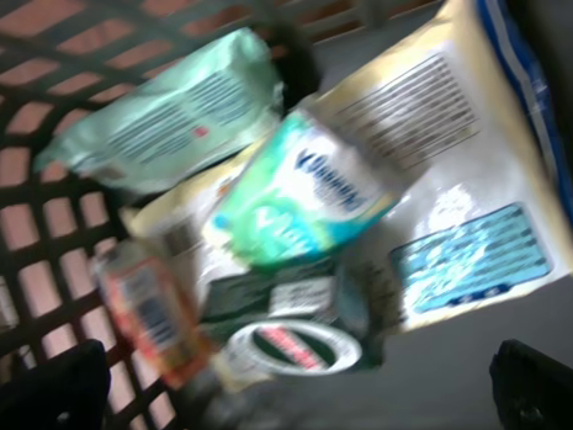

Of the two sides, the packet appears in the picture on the left.
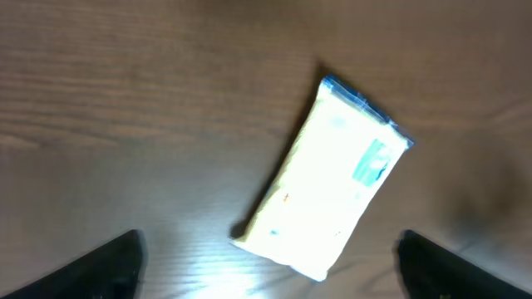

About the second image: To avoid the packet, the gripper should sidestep left.
